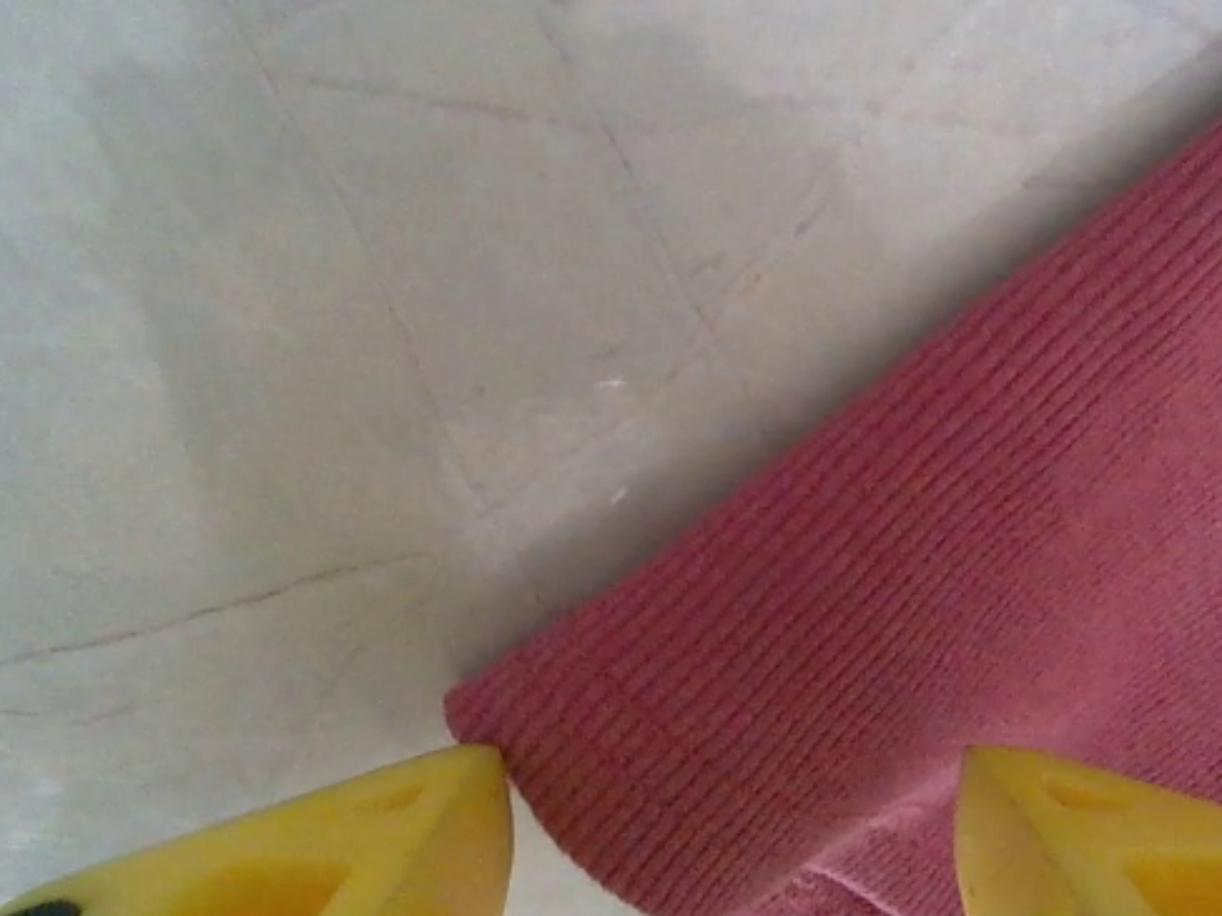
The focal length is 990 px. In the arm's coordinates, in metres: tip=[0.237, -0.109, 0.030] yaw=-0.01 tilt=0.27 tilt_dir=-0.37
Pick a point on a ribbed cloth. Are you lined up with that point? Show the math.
Ribbed cloth: at (1188, 520)
Spot straight below the gripper: (724, 768)
Error right in the picture: about 0.052 m
Error up in the picture: about 0.016 m
Picture right, in the arm's axes = (cos(yaw), sin(yaw)) = (cos(-0.01), sin(-0.01)) = (1.000, -0.010)
Picture up, in the arm's axes = (-sin(yaw), cos(yaw)) = (0.010, 1.000)
Move = error right * picture right + error up * picture up = 0.052 * (1.000, -0.010) + 0.016 * (0.010, 1.000) = (0.052, 0.015) m
Target = tip + move = (0.237, -0.109) + (0.052, 0.015) = (0.289, -0.094) m
Distance to move = sqrt(0.052^2 + 0.015^2) = 0.054 m
Lined up (within 0.02 m)? 0.054 >= 0.02, so no
